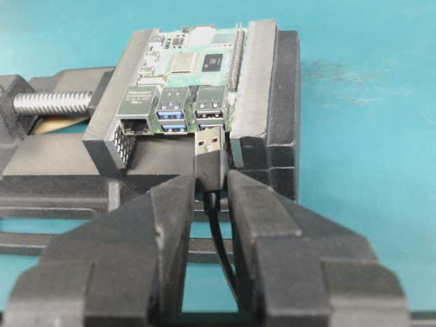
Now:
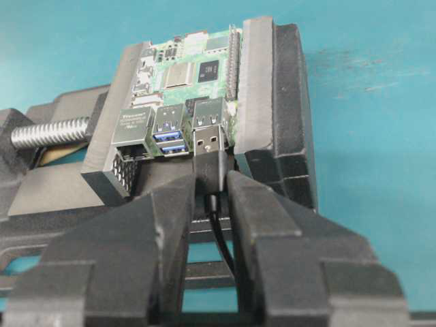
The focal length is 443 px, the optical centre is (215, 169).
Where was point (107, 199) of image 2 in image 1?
[103, 168]
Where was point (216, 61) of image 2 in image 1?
[221, 55]
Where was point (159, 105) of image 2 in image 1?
[163, 87]
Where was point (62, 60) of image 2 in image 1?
[65, 39]
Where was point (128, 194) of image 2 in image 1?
[124, 166]
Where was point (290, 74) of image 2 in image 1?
[287, 75]
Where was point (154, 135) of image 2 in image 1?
[158, 112]
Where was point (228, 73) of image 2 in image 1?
[231, 66]
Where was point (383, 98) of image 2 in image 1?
[368, 111]
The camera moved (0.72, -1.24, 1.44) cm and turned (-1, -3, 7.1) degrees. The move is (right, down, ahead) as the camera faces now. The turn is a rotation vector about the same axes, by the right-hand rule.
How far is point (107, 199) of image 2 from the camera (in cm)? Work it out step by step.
Match in image 1: (103, 168)
Lens distortion: small
With the camera's turn undone = (103, 168) rotated by (1, 3, -7.1) degrees = (128, 173)
Parallax in y = 173 - 199 = -26 px
Pixels from centre = 173 - 169 = 4 px
Depth = (focal length * move down - pixels from centre * move ahead) / parallax = (443 * (-1.24) - 4 * 1.44) / (-26) = (-549.32 - 5.76) / (-26) = -555.08 / (-26) = 21.3 cm
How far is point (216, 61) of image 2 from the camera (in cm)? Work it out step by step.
Match in image 1: (221, 55)
Lens distortion: small
With the camera's turn undone = (221, 55) rotated by (1, 3, -7.1) degrees = (230, 45)
Parallax in y = 45 - 61 = -16 px
Pixels from centre = 45 - 169 = -124 px
Depth = (focal length * move down - pixels from centre * move ahead) / parallax = (443 * (-1.24) - (-124) * 1.44) / (-16) = (-549.32 - (-178.56)) / (-16) = -370.76 / (-16) = 23.2 cm
